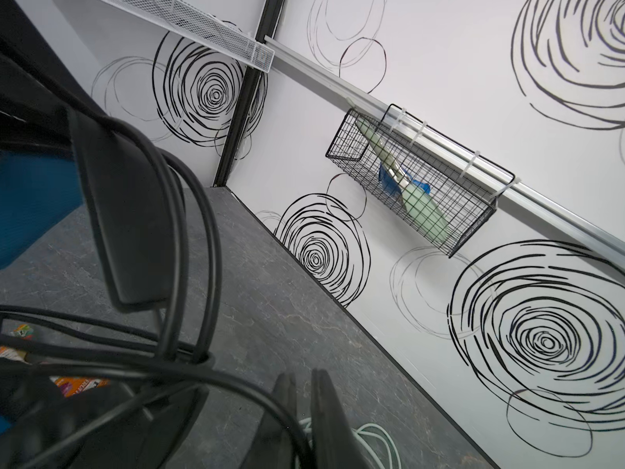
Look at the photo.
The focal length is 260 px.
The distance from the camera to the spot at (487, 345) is 551 mm.
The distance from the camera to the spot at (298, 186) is 768 mm.
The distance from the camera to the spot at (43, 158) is 136 mm.
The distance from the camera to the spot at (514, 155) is 478 mm.
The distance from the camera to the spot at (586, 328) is 465 mm.
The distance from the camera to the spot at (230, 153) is 863 mm.
